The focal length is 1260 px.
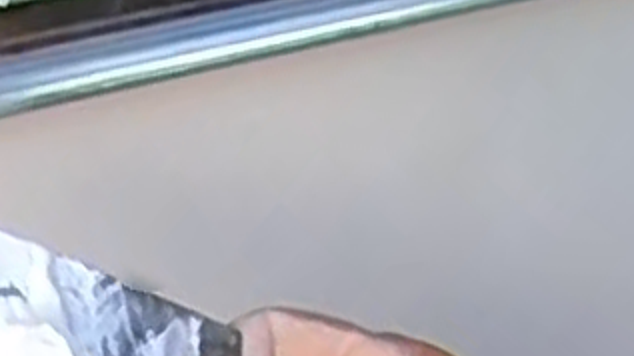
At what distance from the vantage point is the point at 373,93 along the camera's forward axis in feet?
1.75

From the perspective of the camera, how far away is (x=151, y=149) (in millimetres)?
507

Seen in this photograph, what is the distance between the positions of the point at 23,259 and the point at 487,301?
771 millimetres

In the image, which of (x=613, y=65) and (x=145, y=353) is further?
(x=613, y=65)

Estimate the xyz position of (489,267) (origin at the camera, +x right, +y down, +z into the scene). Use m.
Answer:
(0.137, 0.071, 1.003)

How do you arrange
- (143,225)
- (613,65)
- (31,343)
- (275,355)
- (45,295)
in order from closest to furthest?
1. (31,343)
2. (45,295)
3. (275,355)
4. (143,225)
5. (613,65)

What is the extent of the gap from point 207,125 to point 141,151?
0.094ft

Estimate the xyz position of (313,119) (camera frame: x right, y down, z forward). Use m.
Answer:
(-0.002, -0.025, 0.527)

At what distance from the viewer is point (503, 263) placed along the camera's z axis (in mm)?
998

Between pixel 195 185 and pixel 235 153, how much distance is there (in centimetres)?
2.1

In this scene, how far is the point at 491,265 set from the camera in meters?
1.00

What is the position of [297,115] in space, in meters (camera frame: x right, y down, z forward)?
(-0.008, -0.026, 0.523)

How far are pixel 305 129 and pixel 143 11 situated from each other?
0.11 m

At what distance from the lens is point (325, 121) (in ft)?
1.74

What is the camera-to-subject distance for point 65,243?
508 mm

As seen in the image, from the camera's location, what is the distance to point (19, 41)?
1.383 ft

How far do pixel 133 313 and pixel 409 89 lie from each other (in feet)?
0.87

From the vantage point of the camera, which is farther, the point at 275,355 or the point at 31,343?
the point at 275,355

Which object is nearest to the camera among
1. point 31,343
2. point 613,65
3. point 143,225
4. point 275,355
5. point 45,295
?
point 31,343

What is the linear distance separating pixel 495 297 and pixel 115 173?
0.57 metres

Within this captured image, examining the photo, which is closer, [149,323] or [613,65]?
[149,323]

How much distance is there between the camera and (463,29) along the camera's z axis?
0.52 metres

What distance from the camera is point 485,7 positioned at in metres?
0.50
